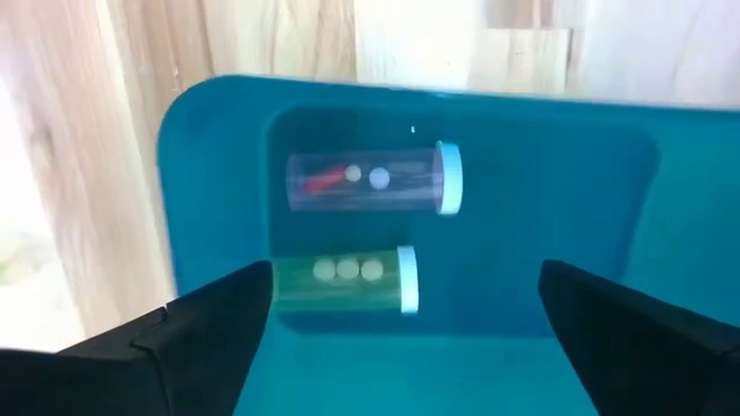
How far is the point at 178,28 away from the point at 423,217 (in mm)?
119

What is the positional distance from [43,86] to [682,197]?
0.265 m

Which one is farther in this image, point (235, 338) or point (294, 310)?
point (294, 310)

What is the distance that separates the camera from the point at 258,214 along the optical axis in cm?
15.5

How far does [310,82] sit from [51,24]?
9.3 cm

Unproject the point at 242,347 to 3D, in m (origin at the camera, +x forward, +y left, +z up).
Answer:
(0.087, 0.030, -0.032)

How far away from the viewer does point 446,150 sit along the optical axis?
141 mm

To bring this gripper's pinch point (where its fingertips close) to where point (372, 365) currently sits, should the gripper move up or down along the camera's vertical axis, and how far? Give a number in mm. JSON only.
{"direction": "down", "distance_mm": 53}

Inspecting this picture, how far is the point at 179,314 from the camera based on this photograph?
7.1cm

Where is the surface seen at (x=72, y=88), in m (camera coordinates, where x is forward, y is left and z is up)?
(0.140, 0.113, 0.046)

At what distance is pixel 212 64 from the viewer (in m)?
0.140

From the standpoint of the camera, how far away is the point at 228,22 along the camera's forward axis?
13.5 cm

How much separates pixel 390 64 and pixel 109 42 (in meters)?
0.103

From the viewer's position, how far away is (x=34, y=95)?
0.140 m

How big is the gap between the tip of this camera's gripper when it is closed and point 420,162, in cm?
5.0

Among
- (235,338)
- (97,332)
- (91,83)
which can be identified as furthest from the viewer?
(97,332)

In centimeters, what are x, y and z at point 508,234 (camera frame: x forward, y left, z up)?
(16.7, -6.1, -1.1)

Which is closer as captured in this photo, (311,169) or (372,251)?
(311,169)

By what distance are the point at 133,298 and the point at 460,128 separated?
163mm

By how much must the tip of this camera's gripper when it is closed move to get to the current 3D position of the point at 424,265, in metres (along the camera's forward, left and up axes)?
(0.061, -0.014, -0.006)

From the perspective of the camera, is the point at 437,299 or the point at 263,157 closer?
the point at 263,157

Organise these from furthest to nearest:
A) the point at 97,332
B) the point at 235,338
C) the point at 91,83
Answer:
the point at 97,332, the point at 91,83, the point at 235,338

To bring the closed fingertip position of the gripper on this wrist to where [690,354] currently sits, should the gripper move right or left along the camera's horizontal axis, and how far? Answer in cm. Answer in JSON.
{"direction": "right", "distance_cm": 4.2}

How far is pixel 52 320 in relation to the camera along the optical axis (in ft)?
0.564

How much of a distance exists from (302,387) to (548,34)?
172 mm

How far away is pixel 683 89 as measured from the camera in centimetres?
15.0

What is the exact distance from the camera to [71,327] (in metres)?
0.174
